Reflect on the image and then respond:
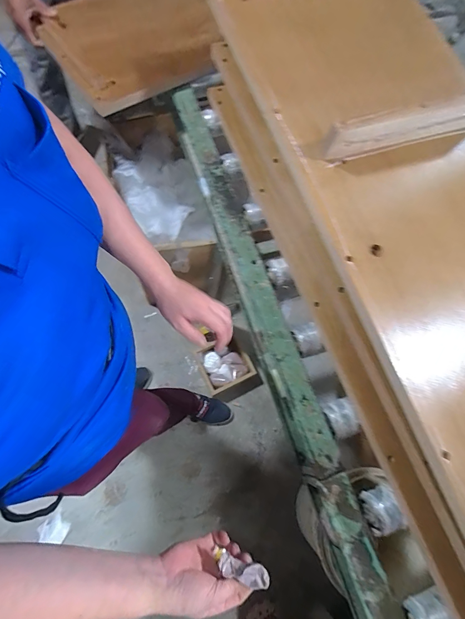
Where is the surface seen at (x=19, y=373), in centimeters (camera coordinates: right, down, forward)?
(-15.3, 4.6, 23.2)

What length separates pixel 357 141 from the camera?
1.594ft

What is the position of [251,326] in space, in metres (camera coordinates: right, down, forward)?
(0.042, 0.037, 0.705)

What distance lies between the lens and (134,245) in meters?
0.452

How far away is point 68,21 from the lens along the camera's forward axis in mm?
804

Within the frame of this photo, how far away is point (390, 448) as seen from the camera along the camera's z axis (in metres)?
0.498

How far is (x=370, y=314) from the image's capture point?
44.7 cm

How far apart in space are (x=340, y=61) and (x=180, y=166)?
0.691 metres

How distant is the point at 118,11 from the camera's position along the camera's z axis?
0.847 metres

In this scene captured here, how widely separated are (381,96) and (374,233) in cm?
24.3

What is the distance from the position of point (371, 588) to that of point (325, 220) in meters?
0.537

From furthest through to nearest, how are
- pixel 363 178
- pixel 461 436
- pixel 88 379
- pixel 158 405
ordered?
pixel 158 405, pixel 363 178, pixel 461 436, pixel 88 379

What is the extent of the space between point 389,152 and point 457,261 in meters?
0.210

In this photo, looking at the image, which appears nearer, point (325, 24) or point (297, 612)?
point (325, 24)

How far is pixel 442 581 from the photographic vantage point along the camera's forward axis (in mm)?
465

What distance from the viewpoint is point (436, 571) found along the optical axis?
0.473 m

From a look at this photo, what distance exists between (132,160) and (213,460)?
1145 mm

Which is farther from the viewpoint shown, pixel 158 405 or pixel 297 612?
pixel 297 612

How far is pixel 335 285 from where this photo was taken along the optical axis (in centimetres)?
53.7

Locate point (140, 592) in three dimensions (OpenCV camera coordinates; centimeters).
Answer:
(-9.9, 30.3, 34.6)

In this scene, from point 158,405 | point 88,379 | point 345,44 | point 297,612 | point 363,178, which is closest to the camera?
point 88,379

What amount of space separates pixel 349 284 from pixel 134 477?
41.88 inches
